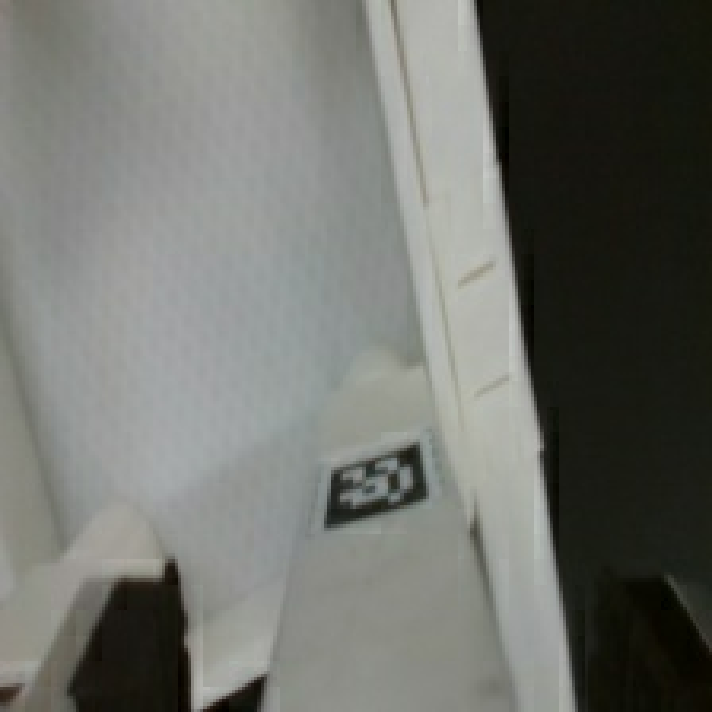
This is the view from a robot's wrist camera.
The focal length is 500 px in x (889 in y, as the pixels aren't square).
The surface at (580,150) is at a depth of 16.9 centimetres.
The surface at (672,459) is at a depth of 18.1 centimetres.
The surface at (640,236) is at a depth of 17.2 centimetres.
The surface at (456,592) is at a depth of 7.4 centimetres.
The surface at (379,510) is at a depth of 9.5 centimetres.
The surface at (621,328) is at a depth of 17.5 centimetres.
